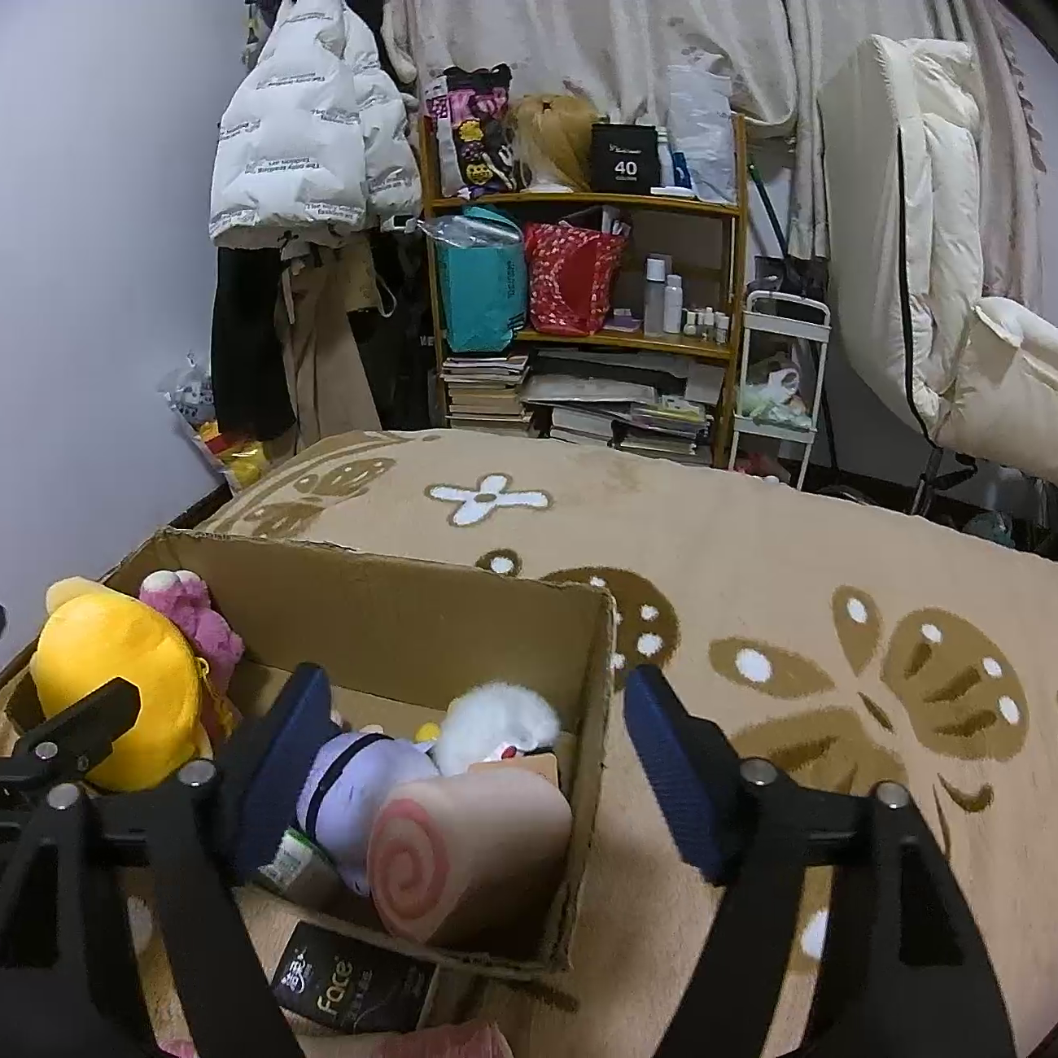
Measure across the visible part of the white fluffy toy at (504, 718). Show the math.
Real size ≈ 5.6 cm
Edge pixels: (436, 739), (551, 705)
Size in pixels = √((551 − 436)² + (739 − 705)²) = 120 px
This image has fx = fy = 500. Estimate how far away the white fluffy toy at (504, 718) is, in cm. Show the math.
Depth = focal length × real size ÷ size in pixels = 500 × 5.6 ÷ 120 = 23.3 cm
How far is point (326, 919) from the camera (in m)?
0.099
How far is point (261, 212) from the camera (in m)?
0.660
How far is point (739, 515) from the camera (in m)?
0.426
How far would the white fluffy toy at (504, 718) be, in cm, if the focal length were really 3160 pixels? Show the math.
Depth = focal length × real size ÷ size in pixels = 3160 × 5.6 ÷ 120 = 147.5 cm
